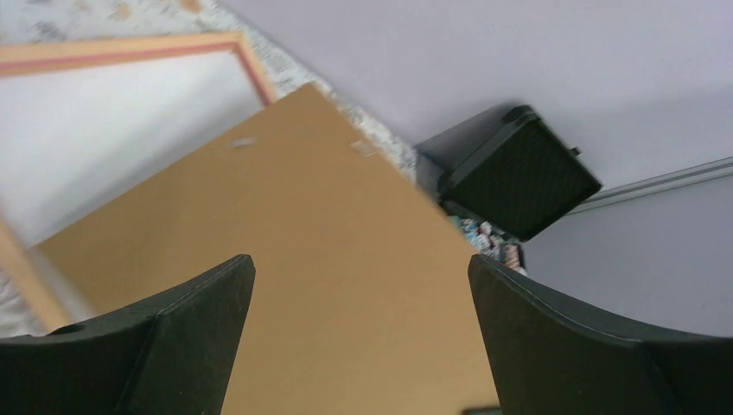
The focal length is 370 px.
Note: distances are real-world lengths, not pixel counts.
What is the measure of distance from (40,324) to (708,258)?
0.995 m

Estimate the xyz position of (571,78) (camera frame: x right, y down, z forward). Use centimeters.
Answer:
(31.5, -20.6, 57.0)

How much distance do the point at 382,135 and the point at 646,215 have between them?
601 mm

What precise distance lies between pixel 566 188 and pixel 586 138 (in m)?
0.108

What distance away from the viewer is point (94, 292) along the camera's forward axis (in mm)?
284

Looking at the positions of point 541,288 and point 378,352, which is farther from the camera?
point 378,352

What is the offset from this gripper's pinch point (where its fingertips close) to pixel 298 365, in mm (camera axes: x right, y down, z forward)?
(-55, 107, 154)

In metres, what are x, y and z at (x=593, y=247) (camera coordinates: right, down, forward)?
(0.516, 0.083, 0.846)

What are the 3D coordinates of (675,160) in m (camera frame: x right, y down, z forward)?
(0.610, -0.102, 0.730)

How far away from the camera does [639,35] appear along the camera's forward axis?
0.494 metres

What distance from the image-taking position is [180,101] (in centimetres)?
43.0

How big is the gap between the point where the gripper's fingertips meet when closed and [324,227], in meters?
0.210

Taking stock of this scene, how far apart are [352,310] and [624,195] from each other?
77.7 centimetres

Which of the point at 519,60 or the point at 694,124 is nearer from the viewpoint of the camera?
the point at 519,60

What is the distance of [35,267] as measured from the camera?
0.995ft

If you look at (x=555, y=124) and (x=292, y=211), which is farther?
(x=555, y=124)

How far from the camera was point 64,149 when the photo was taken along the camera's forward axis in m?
0.339

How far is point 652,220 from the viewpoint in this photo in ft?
2.565

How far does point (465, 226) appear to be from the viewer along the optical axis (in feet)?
2.265

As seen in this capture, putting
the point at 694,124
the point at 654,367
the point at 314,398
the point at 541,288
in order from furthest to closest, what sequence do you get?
the point at 694,124 > the point at 314,398 > the point at 541,288 > the point at 654,367

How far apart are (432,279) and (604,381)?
0.310 metres

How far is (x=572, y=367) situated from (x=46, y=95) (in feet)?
1.483

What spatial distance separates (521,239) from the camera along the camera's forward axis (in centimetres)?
87.1

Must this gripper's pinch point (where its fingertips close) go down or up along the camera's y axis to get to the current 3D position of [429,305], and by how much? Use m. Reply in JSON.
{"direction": "down", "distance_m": 0.073}

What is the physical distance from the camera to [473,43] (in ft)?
1.739

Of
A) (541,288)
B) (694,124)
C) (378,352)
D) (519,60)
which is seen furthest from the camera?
(694,124)

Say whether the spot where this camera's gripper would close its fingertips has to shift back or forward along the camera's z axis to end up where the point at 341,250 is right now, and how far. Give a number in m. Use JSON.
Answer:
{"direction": "forward", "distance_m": 0.202}
